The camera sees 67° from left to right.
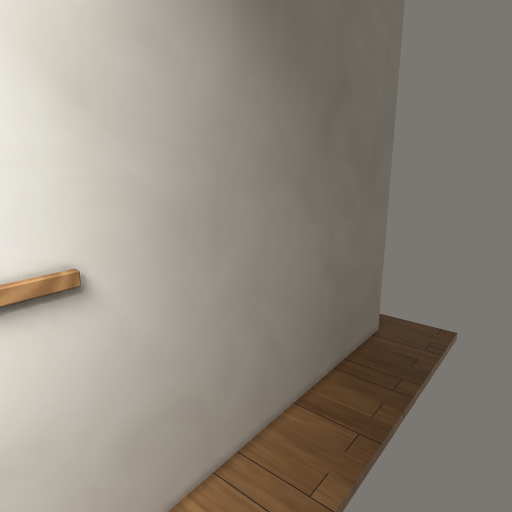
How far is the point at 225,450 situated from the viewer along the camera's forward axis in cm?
142.4

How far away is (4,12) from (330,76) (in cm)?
122.1

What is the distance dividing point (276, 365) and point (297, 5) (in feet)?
4.51

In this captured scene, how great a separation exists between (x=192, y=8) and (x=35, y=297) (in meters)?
0.82

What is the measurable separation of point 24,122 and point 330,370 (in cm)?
177.9

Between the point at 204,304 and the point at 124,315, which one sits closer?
the point at 124,315

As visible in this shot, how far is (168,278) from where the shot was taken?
1088mm

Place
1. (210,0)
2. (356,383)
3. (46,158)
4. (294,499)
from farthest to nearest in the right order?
(356,383), (294,499), (210,0), (46,158)

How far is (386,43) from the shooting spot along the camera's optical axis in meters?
1.97

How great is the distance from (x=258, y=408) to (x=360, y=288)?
971 mm

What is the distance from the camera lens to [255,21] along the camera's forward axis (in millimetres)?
1202

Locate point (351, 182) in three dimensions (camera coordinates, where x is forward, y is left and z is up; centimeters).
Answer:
(189.7, -47.4, 36.5)

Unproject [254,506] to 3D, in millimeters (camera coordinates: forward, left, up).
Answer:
(1249, 5, -818)

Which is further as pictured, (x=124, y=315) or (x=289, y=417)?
(x=289, y=417)

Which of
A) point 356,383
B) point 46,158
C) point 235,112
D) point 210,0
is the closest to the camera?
point 46,158

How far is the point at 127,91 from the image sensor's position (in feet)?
2.97

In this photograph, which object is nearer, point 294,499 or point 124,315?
point 124,315

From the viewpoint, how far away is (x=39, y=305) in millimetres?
824

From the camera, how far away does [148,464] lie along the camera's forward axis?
1.14 metres

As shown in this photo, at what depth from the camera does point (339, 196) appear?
1.82 meters

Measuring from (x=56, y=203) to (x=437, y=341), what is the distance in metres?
2.28

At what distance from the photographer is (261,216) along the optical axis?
4.519 ft

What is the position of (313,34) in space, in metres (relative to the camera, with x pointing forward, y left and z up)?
(1.455, -0.219, 0.843)
